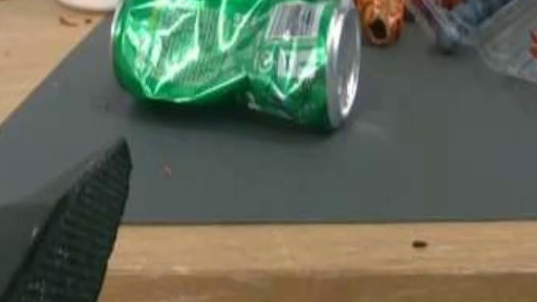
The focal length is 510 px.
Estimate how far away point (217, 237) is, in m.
0.221
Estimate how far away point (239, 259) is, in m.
0.209
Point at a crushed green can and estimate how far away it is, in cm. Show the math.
Location: (240, 47)
Edge pixels: (113, 25), (360, 65)
Size in pixels = √((360 - 113)² + (65 - 25)²) = 250 px
Physical size ≈ 14.5 cm
Distance from the camera = focal length × physical size / size in pixels = 510 × 14.5 / 250 = 29.6 cm
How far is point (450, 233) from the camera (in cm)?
21.5
